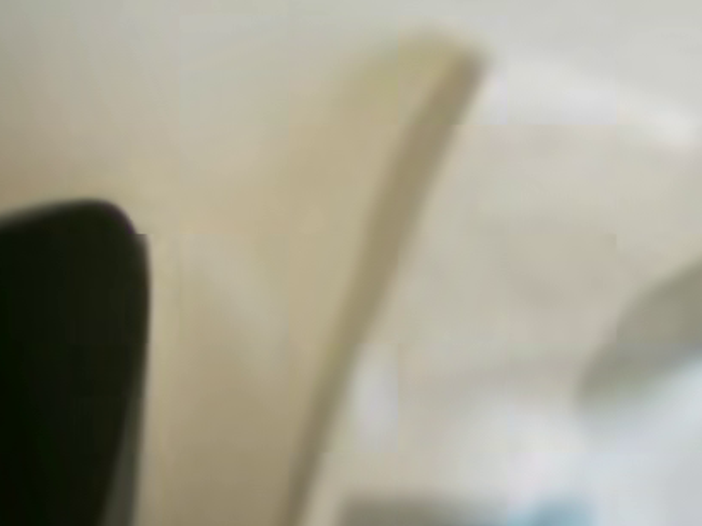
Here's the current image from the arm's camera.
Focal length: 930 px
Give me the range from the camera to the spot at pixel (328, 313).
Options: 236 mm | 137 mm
137 mm
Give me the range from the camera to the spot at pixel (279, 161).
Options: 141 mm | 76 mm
141 mm
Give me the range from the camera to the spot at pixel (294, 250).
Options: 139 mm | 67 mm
139 mm
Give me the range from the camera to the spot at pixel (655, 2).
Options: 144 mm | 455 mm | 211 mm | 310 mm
144 mm
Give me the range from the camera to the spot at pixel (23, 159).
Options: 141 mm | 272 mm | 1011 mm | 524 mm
141 mm
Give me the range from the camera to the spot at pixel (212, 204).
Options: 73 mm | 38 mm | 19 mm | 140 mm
140 mm
